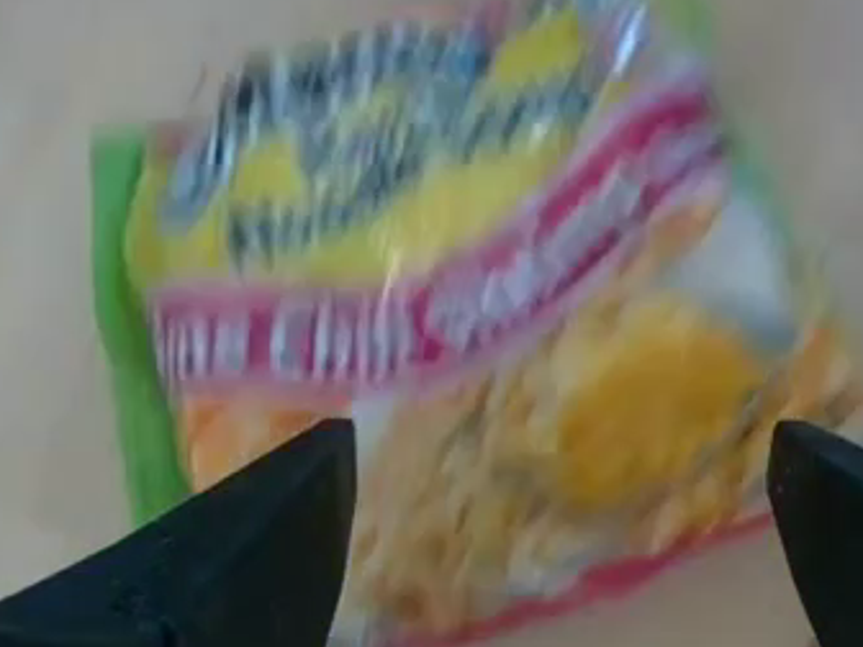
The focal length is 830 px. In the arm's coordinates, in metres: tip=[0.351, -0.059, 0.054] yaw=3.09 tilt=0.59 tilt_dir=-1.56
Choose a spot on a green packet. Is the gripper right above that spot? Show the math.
Green packet: at (479, 350)
Spot straight below the gripper: (551, 463)
Offset right in the picture ≈ -0.012 m
Offset up in the picture ≈ 0.019 m
Picture right, in the arm's axes = (cos(yaw), sin(yaw)) = (cos(3.09), sin(3.09)) = (-0.999, 0.052)
Picture up, in the arm's axes = (-sin(yaw), cos(yaw)) = (-0.052, -0.999)
Move = offset right * picture right + offset up * picture up = -0.012 * (-0.999, 0.052) + 0.019 * (-0.052, -0.999) = (0.011, -0.020) m
New position = tip + move = (0.351, -0.059) + (0.011, -0.020) = (0.362, -0.079) m
Distance to move = sqrt(0.011^2 + (-0.020)^2) = 0.023 m
Lined up (within 0.02 m)? 0.023 >= 0.02, so no
